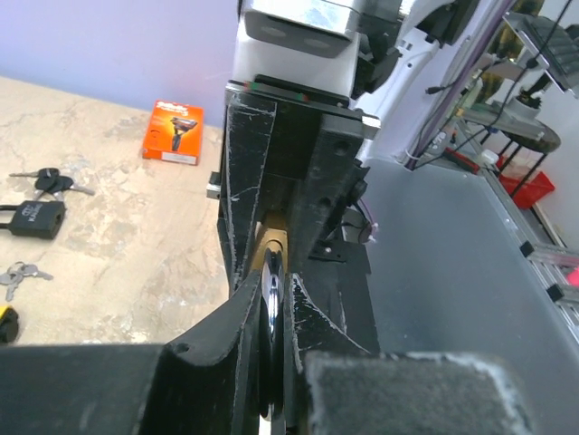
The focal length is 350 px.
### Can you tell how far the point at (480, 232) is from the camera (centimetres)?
76.8 centimetres

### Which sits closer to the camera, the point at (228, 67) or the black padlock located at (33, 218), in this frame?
the black padlock located at (33, 218)

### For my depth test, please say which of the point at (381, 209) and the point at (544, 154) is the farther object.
the point at (544, 154)

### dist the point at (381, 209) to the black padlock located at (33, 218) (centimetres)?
58.1 centimetres

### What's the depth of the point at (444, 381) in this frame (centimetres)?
3.2 centimetres

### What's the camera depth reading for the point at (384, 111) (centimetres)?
50.6 centimetres

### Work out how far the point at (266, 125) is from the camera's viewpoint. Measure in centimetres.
16.2 centimetres

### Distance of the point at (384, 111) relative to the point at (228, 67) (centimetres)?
38.7 centimetres

